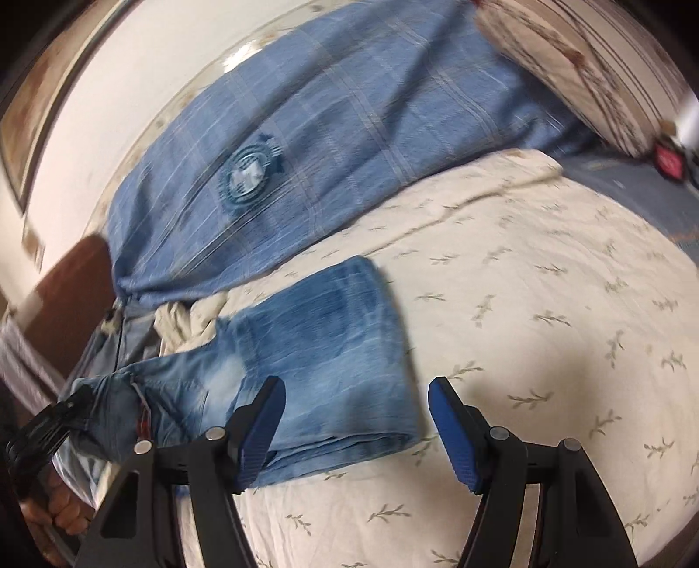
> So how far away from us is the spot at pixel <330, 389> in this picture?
18.3 cm.
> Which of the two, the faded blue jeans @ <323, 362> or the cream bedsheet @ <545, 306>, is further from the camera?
The faded blue jeans.
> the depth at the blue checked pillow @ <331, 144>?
38.6 cm.
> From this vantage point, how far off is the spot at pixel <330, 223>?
39.0 cm.
